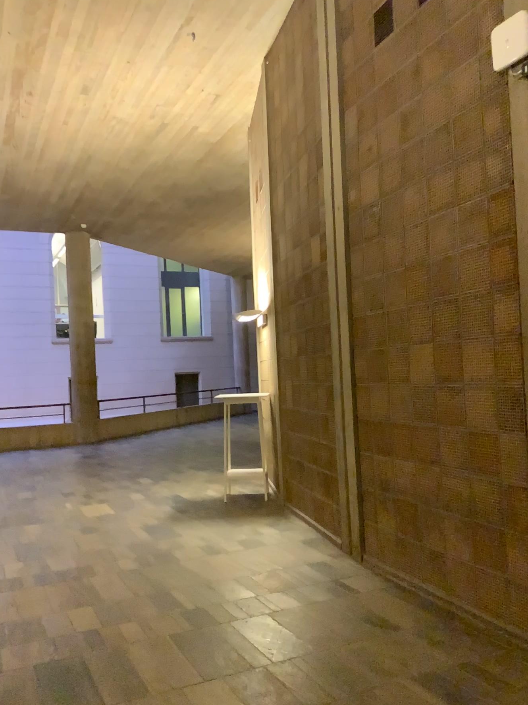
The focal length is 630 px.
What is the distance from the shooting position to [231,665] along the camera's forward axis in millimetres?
3095

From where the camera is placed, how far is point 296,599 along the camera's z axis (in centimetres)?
393

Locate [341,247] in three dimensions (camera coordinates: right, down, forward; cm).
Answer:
(60, -81, 492)

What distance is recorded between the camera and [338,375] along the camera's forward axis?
16.2 ft

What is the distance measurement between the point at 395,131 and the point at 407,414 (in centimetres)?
185

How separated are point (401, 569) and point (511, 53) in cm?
309

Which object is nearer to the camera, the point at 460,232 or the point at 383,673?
the point at 383,673

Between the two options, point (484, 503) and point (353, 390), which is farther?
point (353, 390)

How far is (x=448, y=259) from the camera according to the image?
3.67m

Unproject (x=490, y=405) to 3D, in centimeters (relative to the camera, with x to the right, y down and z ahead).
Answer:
(121, 28, 339)

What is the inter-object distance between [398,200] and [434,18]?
3.48ft

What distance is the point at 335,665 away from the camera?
305 centimetres

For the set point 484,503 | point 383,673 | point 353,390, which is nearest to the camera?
point 383,673

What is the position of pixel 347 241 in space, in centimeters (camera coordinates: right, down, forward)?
(64, -85, 485)

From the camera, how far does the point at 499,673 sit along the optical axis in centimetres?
288

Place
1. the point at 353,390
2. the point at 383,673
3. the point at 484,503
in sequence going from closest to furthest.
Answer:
the point at 383,673, the point at 484,503, the point at 353,390

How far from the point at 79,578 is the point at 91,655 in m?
1.29

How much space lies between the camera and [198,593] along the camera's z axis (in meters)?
4.08

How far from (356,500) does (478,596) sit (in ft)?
4.53

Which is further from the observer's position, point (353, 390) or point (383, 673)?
point (353, 390)

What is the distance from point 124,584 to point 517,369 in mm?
2886

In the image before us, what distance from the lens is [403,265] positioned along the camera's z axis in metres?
4.11

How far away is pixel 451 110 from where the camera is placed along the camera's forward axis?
359cm
